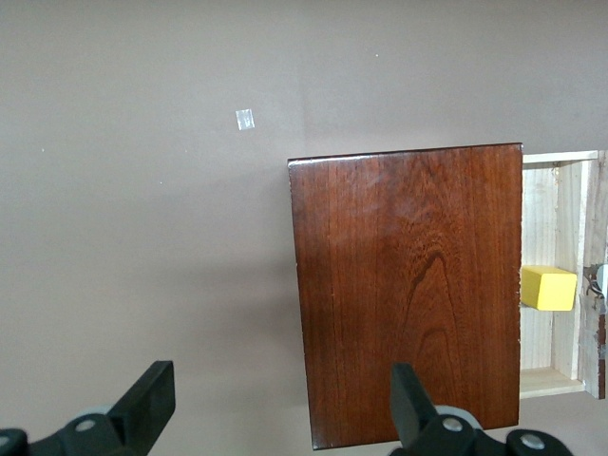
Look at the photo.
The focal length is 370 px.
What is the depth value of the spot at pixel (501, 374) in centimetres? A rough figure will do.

44 centimetres

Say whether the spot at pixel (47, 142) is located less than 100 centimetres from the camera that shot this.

yes

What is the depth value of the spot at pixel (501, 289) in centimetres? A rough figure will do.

42 centimetres

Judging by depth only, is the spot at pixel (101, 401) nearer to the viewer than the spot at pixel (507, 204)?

no

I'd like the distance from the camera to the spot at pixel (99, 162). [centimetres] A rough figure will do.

57 centimetres

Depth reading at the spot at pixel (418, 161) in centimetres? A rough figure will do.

39 centimetres

